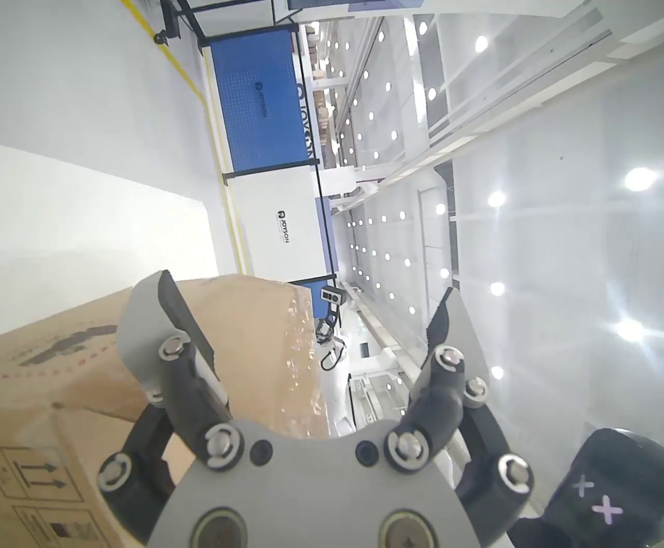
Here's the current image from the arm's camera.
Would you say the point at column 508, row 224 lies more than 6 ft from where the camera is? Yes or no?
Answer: yes
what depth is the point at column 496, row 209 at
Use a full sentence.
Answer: The range from the camera to the point at column 496, row 209 is 12.8 ft.
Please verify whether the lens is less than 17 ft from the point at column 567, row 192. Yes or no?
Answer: yes
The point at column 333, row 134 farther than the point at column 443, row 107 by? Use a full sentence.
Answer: Depth-wise, the point at column 333, row 134 exceeds the point at column 443, row 107 by 6.9 ft.
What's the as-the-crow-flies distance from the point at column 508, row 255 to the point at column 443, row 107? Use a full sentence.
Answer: As the crow flies, the point at column 508, row 255 to the point at column 443, row 107 is 9.4 ft.
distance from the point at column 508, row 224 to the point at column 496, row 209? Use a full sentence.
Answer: The point at column 496, row 209 lies at a distance from the point at column 508, row 224 of about 1.0 ft.
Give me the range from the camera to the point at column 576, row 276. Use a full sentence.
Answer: From the look of it, the point at column 576, row 276 is 10.3 ft from the camera.
